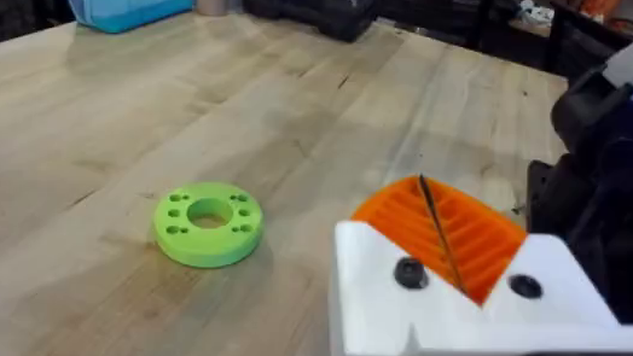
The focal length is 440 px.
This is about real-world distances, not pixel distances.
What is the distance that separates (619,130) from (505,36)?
1.493 m

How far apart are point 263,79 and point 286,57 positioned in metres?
0.099

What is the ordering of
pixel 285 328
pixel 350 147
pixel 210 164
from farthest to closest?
1. pixel 350 147
2. pixel 210 164
3. pixel 285 328

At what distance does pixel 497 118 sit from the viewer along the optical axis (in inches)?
25.74

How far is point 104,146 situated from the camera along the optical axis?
17.72 inches

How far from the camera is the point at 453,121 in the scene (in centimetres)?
62.8

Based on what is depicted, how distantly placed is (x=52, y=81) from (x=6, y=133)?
11.7 cm

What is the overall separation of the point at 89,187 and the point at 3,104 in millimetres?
182

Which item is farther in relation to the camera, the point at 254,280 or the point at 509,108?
the point at 509,108

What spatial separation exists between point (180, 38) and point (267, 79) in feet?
0.600

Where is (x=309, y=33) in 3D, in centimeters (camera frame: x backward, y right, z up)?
(-81.8, -1.3, 27.2)

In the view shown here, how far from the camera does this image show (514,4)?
1.667 metres

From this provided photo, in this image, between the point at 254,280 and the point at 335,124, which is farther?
the point at 335,124

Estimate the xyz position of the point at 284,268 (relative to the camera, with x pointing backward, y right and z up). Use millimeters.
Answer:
(-365, -26, -75)

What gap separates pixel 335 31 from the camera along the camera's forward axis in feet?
2.641

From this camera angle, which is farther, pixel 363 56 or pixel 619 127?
pixel 363 56

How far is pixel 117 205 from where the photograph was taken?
389mm

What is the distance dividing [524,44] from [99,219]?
1.702 meters

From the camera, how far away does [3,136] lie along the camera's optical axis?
0.435 m

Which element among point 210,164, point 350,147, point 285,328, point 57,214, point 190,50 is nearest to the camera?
point 285,328

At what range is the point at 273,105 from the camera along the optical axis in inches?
22.73

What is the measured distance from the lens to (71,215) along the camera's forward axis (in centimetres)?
37.1

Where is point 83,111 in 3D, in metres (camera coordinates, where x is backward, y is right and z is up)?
(-0.495, -0.263, 0.075)
